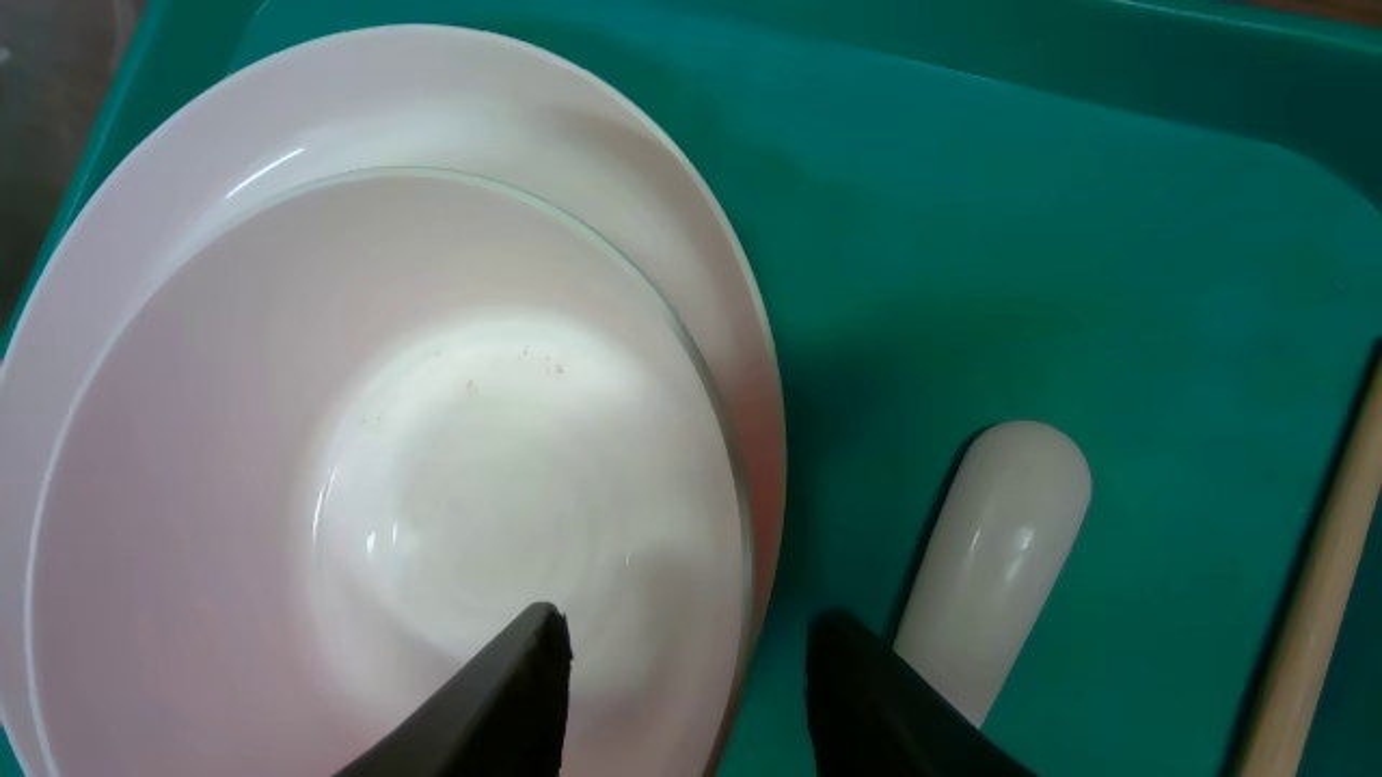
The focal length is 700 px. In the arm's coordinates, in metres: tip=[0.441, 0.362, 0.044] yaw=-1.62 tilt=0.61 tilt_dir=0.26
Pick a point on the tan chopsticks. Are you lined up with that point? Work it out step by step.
Tan chopsticks: at (1329, 564)
Where the gripper would land if lowered vertically: (720, 606)
Gap right in the image ≈ 0.100 m
Gap up in the image ≈ 0.009 m
Image right, in the arm's axes = (cos(yaw), sin(yaw)) = (cos(-1.62), sin(-1.62)) = (-0.049, -0.999)
Image up, in the arm's axes = (-sin(yaw), cos(yaw)) = (0.999, -0.049)
Move = gap right × image right + gap up × image up = 0.100 × (-0.049, -0.999) + 0.009 × (0.999, -0.049) = (0.004, -0.100) m
Target = tip + move = (0.441, 0.362) + (0.004, -0.100) = (0.445, 0.262) m
Distance to move = √(0.004² + (-0.100)²) = 0.100 m
Lined up (within 0.02 m)? 0.100 ≥ 0.02, so no
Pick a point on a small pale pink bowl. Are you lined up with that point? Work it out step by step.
Small pale pink bowl: at (432, 475)
Where the gripper would land if lowered vertically: (720, 606)
Gap right in the image ≈ -0.063 m
Gap up in the image ≈ 0.023 m
Image right, in the arm's axes = (cos(yaw), sin(yaw)) = (cos(-1.62), sin(-1.62)) = (-0.049, -0.999)
Image up, in the arm's axes = (-sin(yaw), cos(yaw)) = (0.999, -0.049)
Move = gap right × image right + gap up × image up = -0.063 × (-0.049, -0.999) + 0.023 × (0.999, -0.049) = (0.026, 0.062) m
Target = tip + move = (0.441, 0.362) + (0.026, 0.062) = (0.467, 0.424) m
Distance to move = √(0.026² + 0.062²) = 0.067 m
Lined up (within 0.02 m)? 0.067 ≥ 0.02, so no
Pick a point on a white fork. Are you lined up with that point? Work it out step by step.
White fork: at (992, 549)
Where the gripper would land if lowered vertically: (720, 606)
Gap right in the image ≈ 0.047 m
Gap up in the image ≈ 0.010 m
Image right, in the arm's axes = (cos(yaw), sin(yaw)) = (cos(-1.62), sin(-1.62)) = (-0.049, -0.999)
Image up, in the arm's axes = (-sin(yaw), cos(yaw)) = (0.999, -0.049)
Move = gap right × image right + gap up × image up = 0.047 × (-0.049, -0.999) + 0.010 × (0.999, -0.049) = (0.008, -0.047) m
Target = tip + move = (0.441, 0.362) + (0.008, -0.047) = (0.449, 0.315) m
Distance to move = √(0.008² + (-0.047)²) = 0.048 m
Lined up (within 0.02 m)? 0.048 ≥ 0.02, so no
